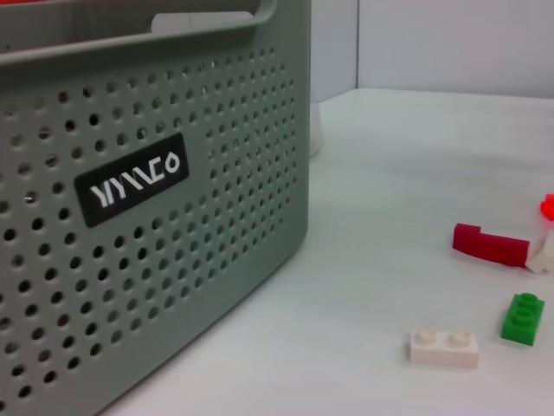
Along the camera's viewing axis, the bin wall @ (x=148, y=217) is 0.230 metres out.
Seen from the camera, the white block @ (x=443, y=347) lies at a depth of 0.259 metres.
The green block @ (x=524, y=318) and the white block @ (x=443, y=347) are 0.049 metres apart.
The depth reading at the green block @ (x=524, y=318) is 0.272 metres.
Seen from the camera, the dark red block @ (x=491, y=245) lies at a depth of 0.349 metres.
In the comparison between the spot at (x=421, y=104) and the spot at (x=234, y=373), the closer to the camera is the spot at (x=234, y=373).
